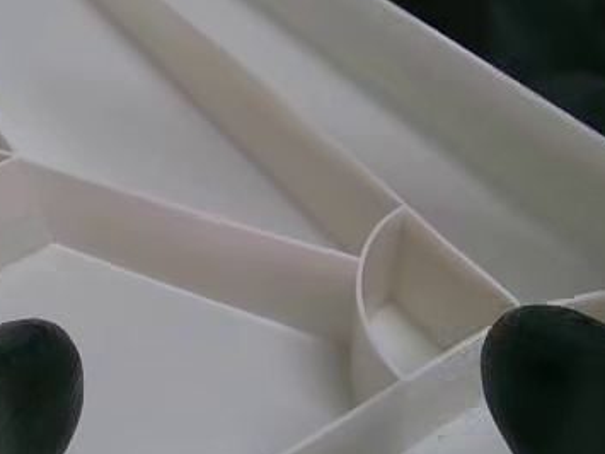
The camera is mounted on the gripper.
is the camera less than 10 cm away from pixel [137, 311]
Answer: No.
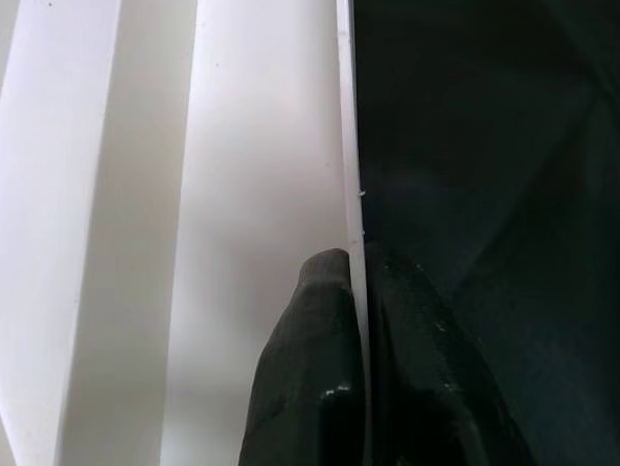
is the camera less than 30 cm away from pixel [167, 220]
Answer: Yes.
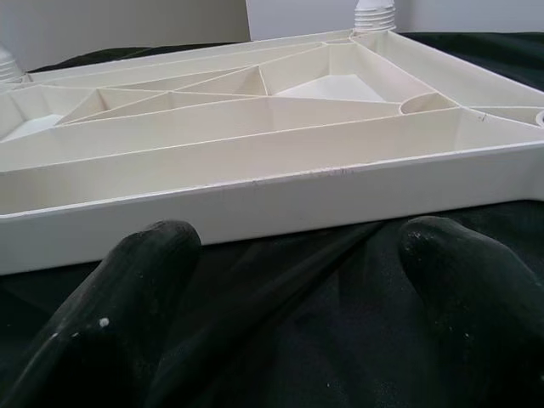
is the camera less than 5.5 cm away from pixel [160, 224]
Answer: No.
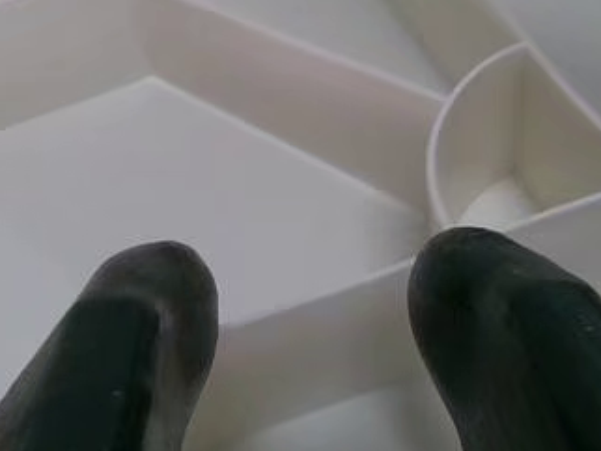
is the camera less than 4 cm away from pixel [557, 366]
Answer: No.
